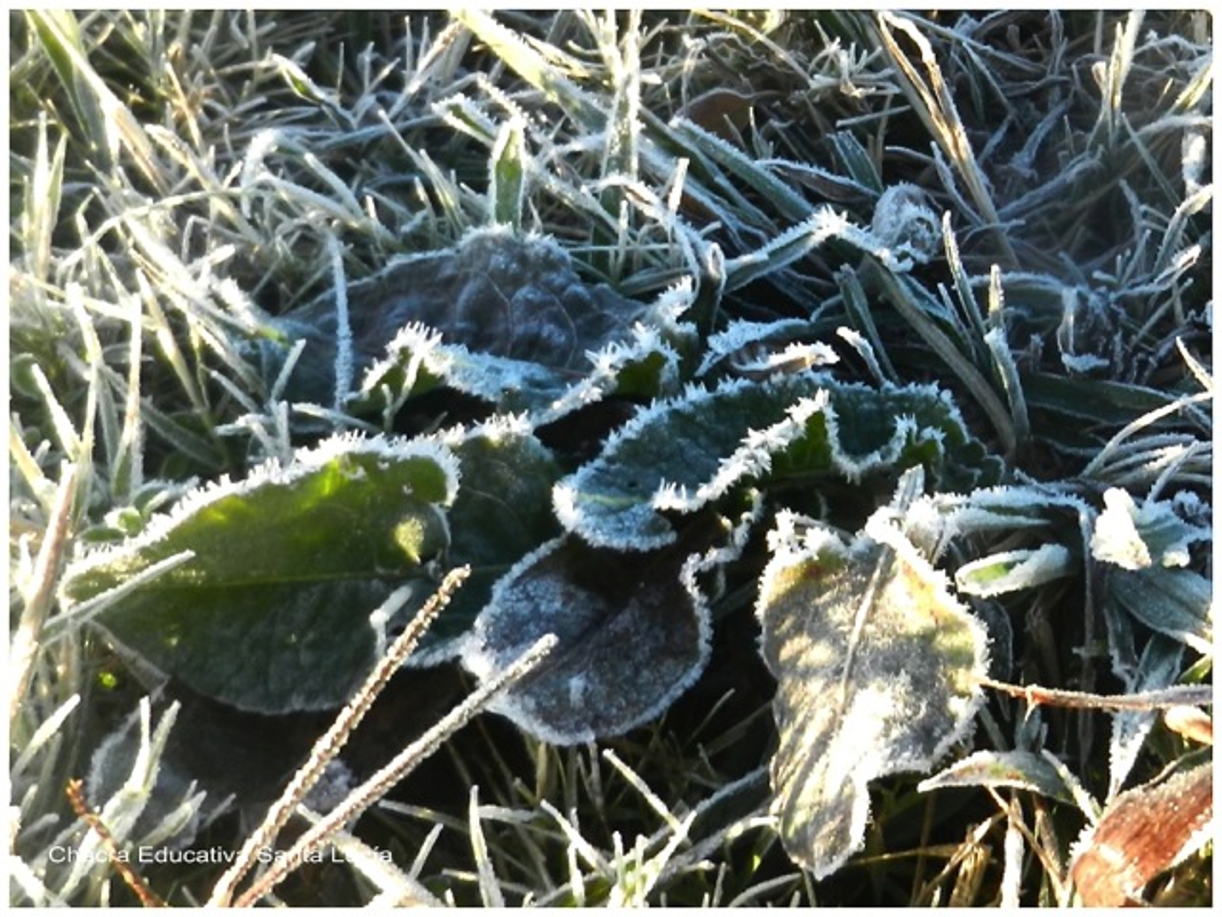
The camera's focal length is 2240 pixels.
The spot at 615,541 appears at a camera distance of 40 cm.
The distance from the yellowing leaf at 860,677 to the thin brown stick at 335,736 is 9 cm.
Taking depth into account, the spot at 1035,256 and the broad green leaf at 749,449 are 11 cm apart.
